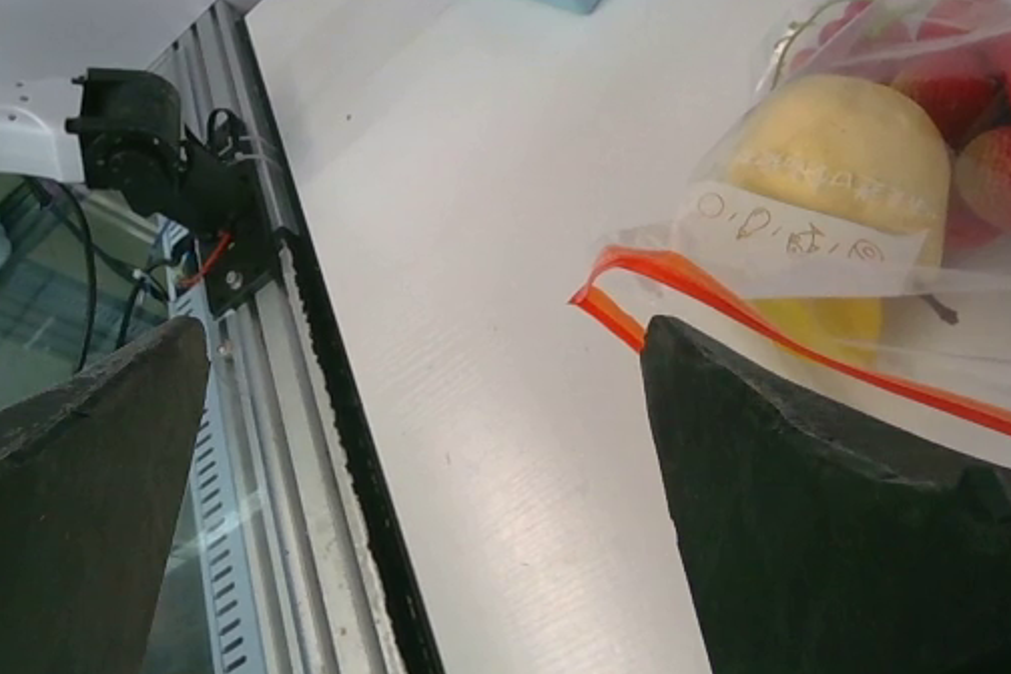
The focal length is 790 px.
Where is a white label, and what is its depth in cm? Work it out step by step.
Location: (769, 247)
Endpoints: (784, 296), (805, 210)
Size in pixels = √((805 − 784)² + (296 − 210)²) = 89 px
Real size ≈ 3.1 cm
Distance from the camera = focal length × real size ÷ size in pixels = 790 × 3.1 ÷ 89 = 27.5 cm
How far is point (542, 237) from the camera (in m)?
0.464
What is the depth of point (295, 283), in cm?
57.3
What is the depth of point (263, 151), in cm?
66.1
